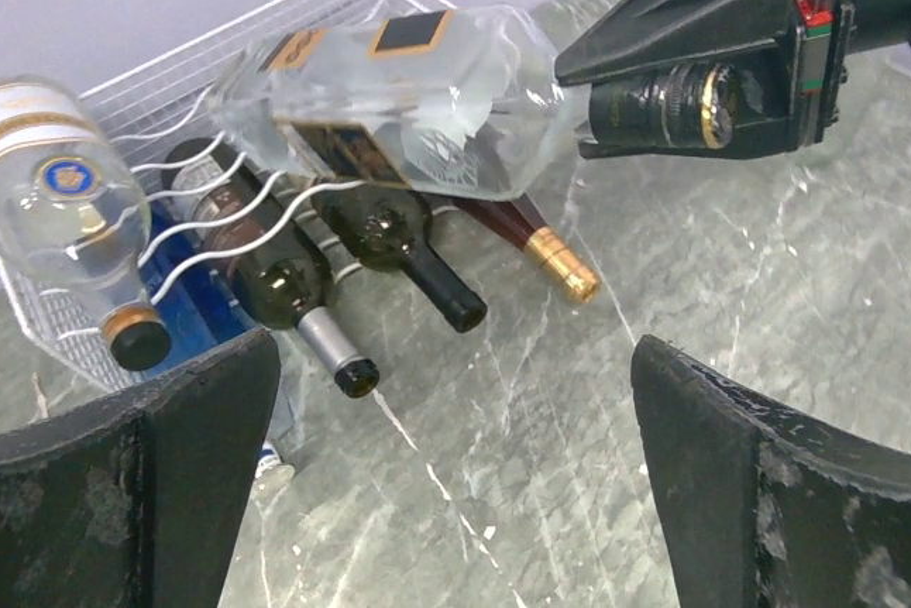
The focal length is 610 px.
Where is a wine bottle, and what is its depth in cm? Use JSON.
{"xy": [377, 216], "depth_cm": 47.5}
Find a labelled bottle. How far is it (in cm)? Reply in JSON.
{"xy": [54, 185], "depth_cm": 34.8}
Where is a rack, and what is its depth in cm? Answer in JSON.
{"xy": [141, 103], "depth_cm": 50.1}
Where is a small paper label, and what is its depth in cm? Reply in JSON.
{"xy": [24, 114], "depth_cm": 38.5}
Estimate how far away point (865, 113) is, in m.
0.579
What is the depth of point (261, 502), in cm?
42.2
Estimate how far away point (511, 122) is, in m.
0.244
